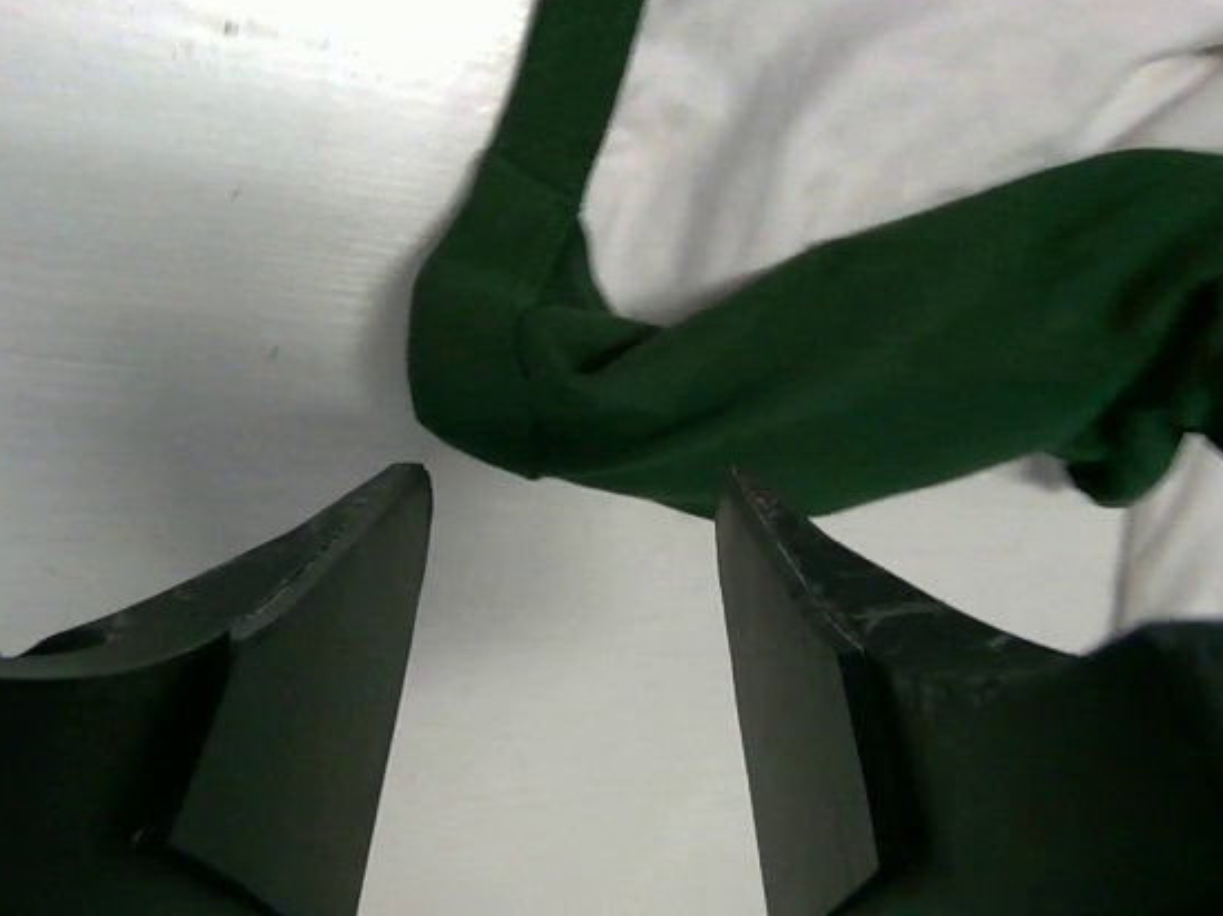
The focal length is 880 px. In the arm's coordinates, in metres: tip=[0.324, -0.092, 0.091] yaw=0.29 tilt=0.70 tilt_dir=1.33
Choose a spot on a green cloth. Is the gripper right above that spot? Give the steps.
Green cloth: at (1090, 313)
Where the gripper would land: (492, 407)
Error right in the picture ≈ 0.153 m
Error up in the picture ≈ 0.013 m
Picture right, in the arm's axes = (cos(yaw), sin(yaw)) = (cos(0.29), sin(0.29)) = (0.958, 0.286)
Picture up, in the arm's axes = (-sin(yaw), cos(yaw)) = (-0.286, 0.958)
Move = error right * picture right + error up * picture up = 0.153 * (0.958, 0.286) + 0.013 * (-0.286, 0.958) = (0.143, 0.056) m
Goal = tip + move = (0.324, -0.092) + (0.143, 0.056) = (0.467, -0.036) m
Distance to move = sqrt(0.143^2 + 0.056^2) = 0.154 m
Lined up (within 0.02 m)? 0.154 >= 0.02, so no
